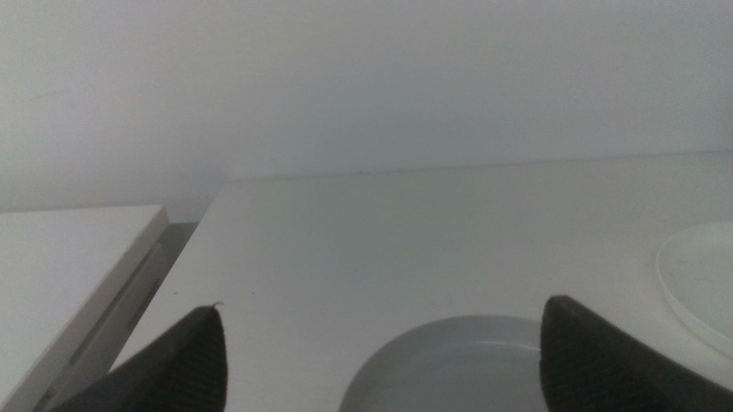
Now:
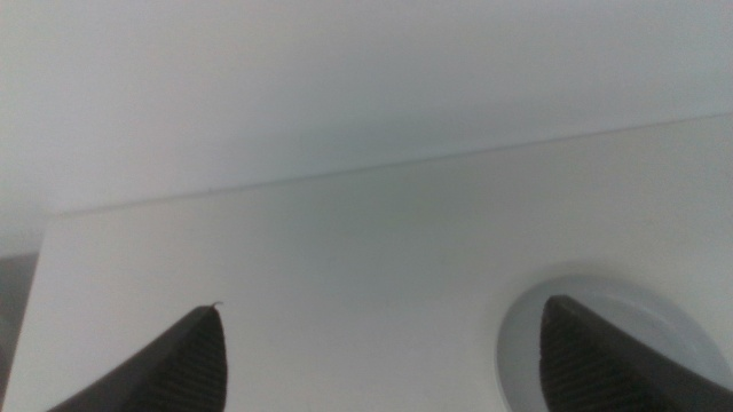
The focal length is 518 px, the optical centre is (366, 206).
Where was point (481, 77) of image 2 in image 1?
[622, 62]
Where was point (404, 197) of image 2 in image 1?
[544, 178]
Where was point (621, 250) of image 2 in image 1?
out of view
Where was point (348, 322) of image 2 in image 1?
[488, 250]
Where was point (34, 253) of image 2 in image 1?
[202, 213]
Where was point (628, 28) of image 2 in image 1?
out of view
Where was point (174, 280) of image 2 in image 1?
[322, 217]
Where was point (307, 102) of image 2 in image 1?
[457, 75]
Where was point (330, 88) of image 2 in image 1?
[479, 62]
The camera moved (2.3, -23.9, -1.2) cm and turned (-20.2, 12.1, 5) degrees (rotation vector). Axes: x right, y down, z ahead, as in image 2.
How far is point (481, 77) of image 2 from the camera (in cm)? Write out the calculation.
Same point in image 1: (622, 62)
Lens distortion: small
With the camera's turn undone = (622, 62) rotated by (20.2, -12.1, -5) degrees = (507, -165)
Disparity in y = -165 − 77 = -242 px
Pixels from centre = -165 − 206 = -371 px
Depth = (focal length × move down − pixels from centre × move ahead) / disparity = (518 × (-23.9) − (-371) × (-1.2)) / (-242) = (-12380.2 − 445.2) / (-242) = -12825.4 / (-242) = 53.0 cm
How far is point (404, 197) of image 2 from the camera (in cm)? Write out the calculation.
Same point in image 1: (544, 178)
Lens distortion: small
With the camera's turn undone = (544, 178) rotated by (20.2, -12.1, -5) degrees = (426, -23)
Disparity in y = -23 − 197 = -220 px
Pixels from centre = -23 − 206 = -229 px
Depth = (focal length × move down − pixels from centre × move ahead) / disparity = (518 × (-23.9) − (-229) × (-1.2)) / (-220) = (-12380.2 − 274.8) / (-220) = -12655 / (-220) = 57.5 cm
